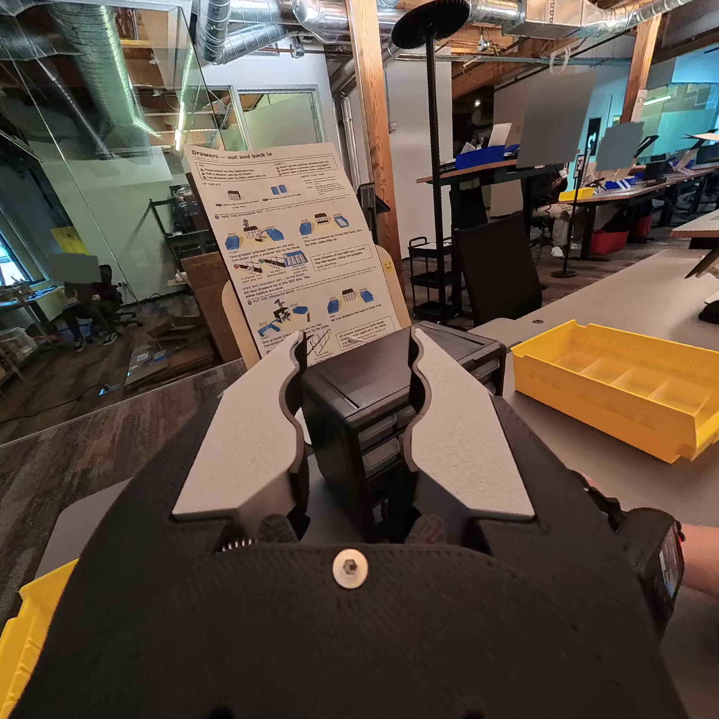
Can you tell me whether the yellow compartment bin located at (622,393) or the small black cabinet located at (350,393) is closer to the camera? the small black cabinet
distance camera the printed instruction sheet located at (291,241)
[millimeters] 544 millimeters
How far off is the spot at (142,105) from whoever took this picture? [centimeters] 421.3 centimeters
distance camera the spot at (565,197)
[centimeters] 375.7 centimeters
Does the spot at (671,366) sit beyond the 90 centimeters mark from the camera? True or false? false
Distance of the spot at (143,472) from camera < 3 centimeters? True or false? false
